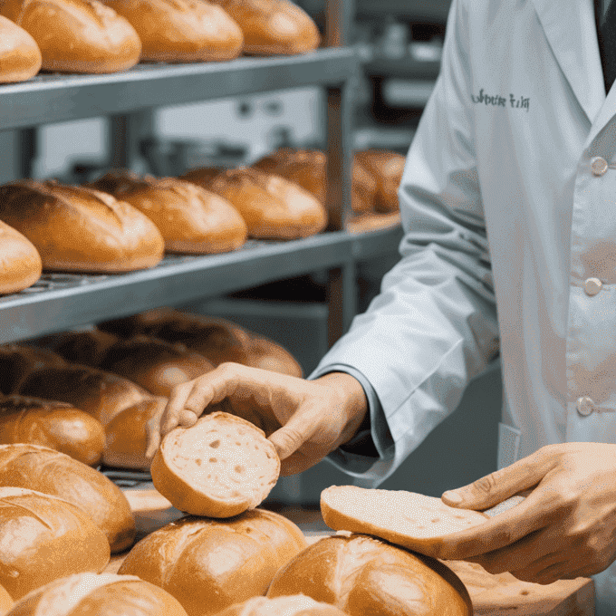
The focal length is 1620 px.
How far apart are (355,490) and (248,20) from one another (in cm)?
125

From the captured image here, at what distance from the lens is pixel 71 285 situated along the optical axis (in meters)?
2.02

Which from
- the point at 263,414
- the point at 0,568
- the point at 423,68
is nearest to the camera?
the point at 0,568

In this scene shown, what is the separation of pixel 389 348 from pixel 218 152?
257cm

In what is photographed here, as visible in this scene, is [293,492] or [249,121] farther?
[249,121]

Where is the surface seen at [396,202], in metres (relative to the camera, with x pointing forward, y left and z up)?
(3.08, -0.17, 0.20)

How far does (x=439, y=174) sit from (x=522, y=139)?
17 centimetres

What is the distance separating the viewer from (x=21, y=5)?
213 cm

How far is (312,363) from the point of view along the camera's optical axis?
378 centimetres

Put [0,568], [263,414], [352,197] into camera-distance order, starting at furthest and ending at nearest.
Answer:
[352,197]
[263,414]
[0,568]

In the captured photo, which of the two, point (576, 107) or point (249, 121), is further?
point (249, 121)

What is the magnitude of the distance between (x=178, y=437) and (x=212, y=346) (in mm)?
936

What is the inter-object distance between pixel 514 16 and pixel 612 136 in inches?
8.6

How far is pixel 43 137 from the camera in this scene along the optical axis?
7662mm

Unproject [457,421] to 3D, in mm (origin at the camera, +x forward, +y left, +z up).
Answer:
(4101, -375, -286)

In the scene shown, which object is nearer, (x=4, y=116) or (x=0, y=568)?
(x=0, y=568)

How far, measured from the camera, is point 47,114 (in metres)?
1.87

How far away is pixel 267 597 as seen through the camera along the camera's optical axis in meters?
1.27

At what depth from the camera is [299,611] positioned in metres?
1.16

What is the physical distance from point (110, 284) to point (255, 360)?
1.37 ft

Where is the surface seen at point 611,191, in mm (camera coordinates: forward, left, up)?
(1592, -302, 115)

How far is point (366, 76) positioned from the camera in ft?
19.7

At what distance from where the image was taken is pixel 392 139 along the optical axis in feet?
18.0
